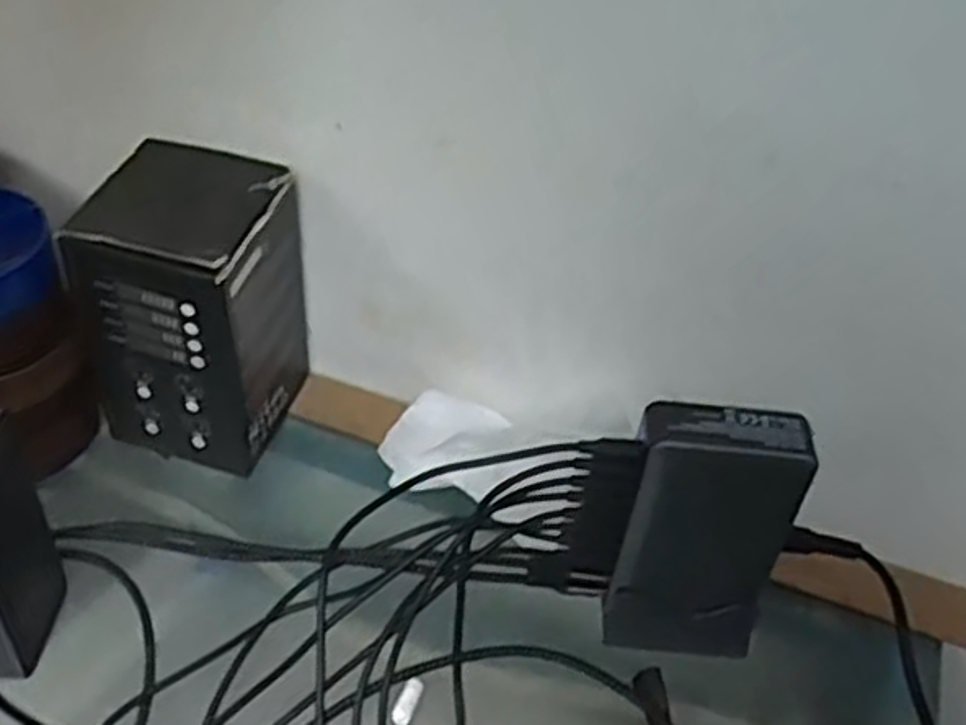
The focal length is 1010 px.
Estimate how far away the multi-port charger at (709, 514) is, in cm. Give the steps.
Edge pixels: (737, 407), (685, 652)
Real span ≈ 11.4 cm
Span in pixels = √((737 − 685)² + (652 − 407)²) = 250 px
Distance = focal length × real span / span in pixels = 1010 × 11.4 / 250 = 46.1 cm
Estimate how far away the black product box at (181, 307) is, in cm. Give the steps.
Edge pixels: (181, 144), (183, 459)
Real span ≈ 16.7 cm
Span in pixels = √((183 − 181)² + (459 − 144)²) = 315 px
Distance = focal length × real span / span in pixels = 1010 × 16.7 / 315 = 53.5 cm
